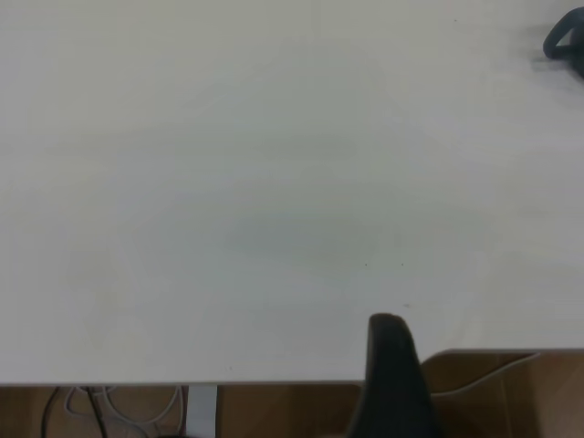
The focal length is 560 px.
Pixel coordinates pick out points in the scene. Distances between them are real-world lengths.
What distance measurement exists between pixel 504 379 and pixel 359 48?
3.165ft

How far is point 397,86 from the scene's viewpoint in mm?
569

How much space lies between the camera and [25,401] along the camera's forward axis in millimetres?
1240

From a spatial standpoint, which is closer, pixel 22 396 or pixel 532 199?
pixel 532 199

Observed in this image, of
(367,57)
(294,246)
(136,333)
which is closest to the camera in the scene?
(136,333)

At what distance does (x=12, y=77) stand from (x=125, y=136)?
141mm

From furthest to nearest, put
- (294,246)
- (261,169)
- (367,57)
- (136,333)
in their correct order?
(367,57), (261,169), (294,246), (136,333)

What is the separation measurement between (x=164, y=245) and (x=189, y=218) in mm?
33

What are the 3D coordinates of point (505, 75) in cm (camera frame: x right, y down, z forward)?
(21.1, -15.3, 57.4)

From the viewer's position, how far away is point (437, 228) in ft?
1.66

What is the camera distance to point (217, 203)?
51.7cm

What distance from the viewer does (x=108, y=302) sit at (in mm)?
479

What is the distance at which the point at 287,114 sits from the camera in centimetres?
55.6

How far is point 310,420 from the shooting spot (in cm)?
120.7

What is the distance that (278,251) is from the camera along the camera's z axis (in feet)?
1.63

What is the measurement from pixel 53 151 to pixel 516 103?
45.4cm

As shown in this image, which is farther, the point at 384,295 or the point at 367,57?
the point at 367,57

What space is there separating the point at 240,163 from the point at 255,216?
0.190 feet

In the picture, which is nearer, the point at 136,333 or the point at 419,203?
the point at 136,333

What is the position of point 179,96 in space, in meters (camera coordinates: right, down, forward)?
(-0.120, -0.130, 0.564)

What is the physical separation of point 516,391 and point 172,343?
1.04m

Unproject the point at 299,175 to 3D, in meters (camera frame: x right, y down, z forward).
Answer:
(0.001, -0.048, 0.528)

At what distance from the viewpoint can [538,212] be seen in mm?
512
